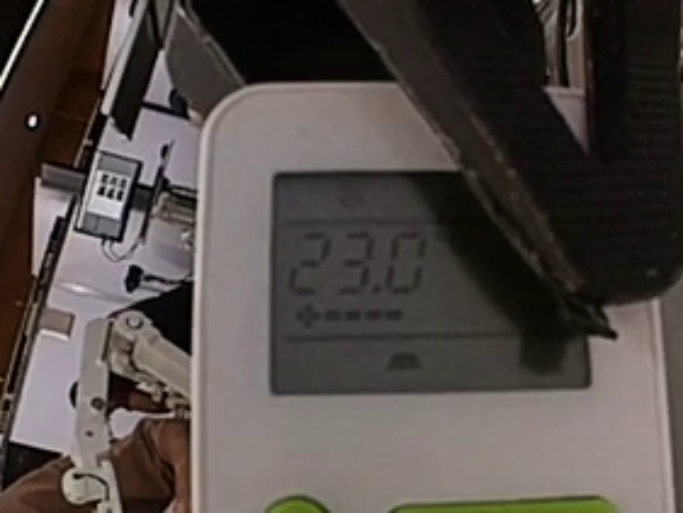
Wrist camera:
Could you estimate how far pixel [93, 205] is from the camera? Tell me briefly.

Roughly 364.9 centimetres from the viewpoint.

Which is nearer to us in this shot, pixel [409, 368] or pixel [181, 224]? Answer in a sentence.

That would be pixel [409, 368].

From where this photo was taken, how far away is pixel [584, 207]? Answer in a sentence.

It's about 9.2 centimetres away.

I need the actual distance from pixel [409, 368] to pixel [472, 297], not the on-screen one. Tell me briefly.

~1.1 centimetres

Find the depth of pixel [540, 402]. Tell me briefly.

Depth: 9.2 centimetres.

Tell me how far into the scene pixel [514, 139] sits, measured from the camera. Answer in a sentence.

It's roughly 9.1 centimetres from the lens.

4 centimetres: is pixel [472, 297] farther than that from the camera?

yes

